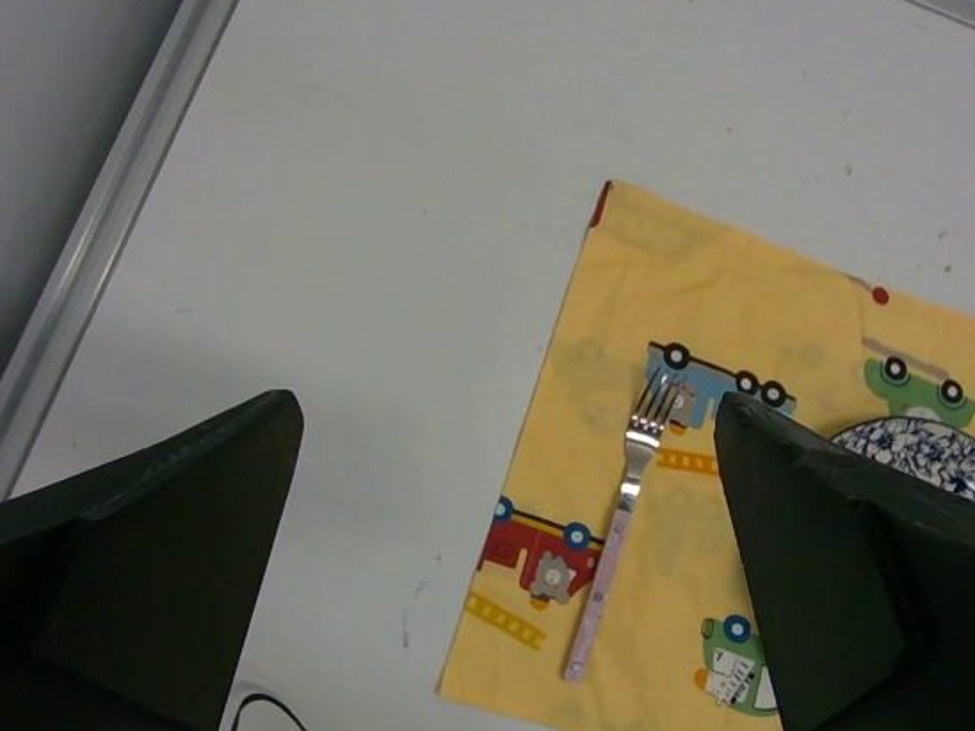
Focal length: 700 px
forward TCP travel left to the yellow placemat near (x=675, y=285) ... 25.6 cm.
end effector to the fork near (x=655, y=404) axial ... 18.3 cm.
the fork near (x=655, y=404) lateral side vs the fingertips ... Right.
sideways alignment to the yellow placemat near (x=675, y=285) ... Right 10.8 cm.
